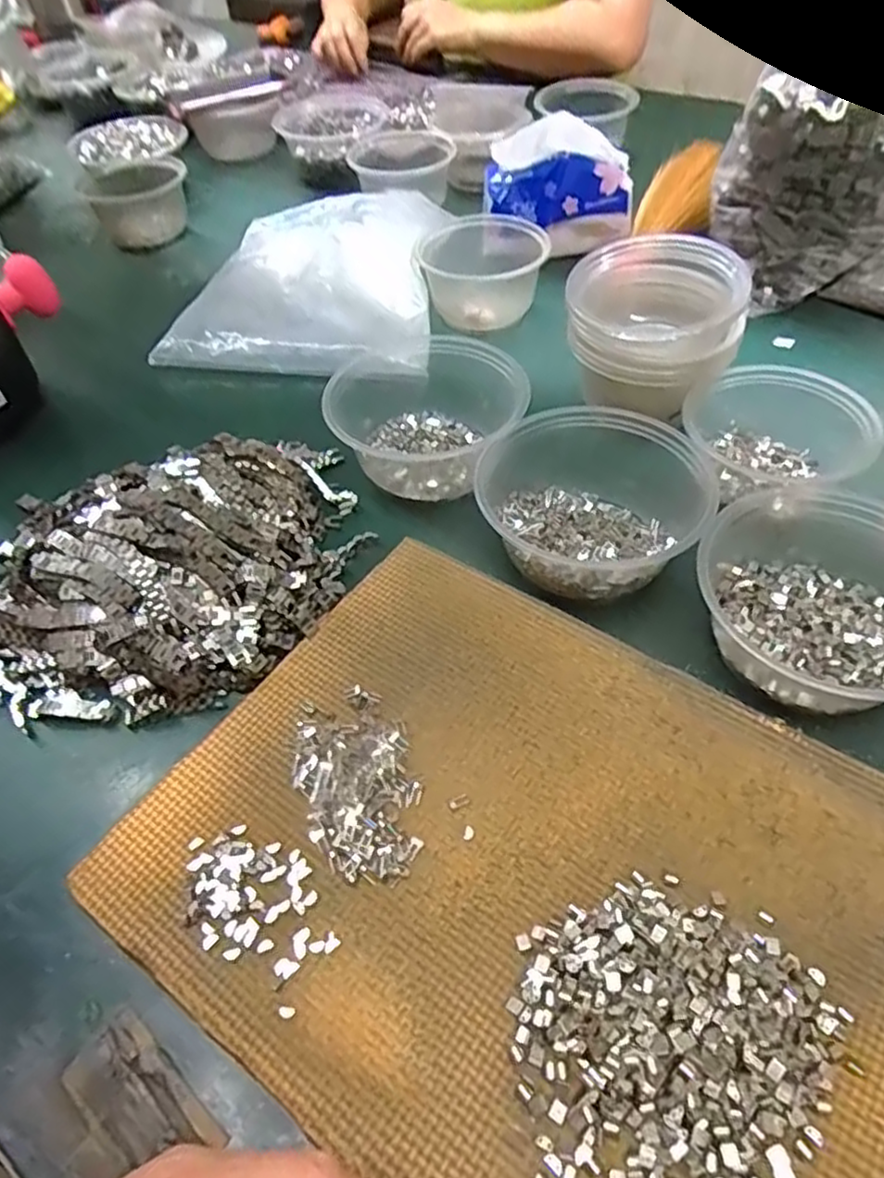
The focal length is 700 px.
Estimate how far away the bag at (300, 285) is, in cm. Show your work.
Edges: (177, 317), (429, 333)
True size ≈ 23.5 cm
Size in pixels = √((429 − 177)² + (333 − 317)²) = 253 px
Distance from the camera = focal length × true size / size in pixels = 700 × 23.5 / 253 = 65.0 cm
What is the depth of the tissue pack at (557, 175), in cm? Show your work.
Edges: (483, 184), (632, 184)
True size ≈ 14.2 cm
Size in pixels = 632 − 483 = 149 px
Distance from the camera = focal length × true size / size in pixels = 700 × 14.2 / 149 = 66.7 cm
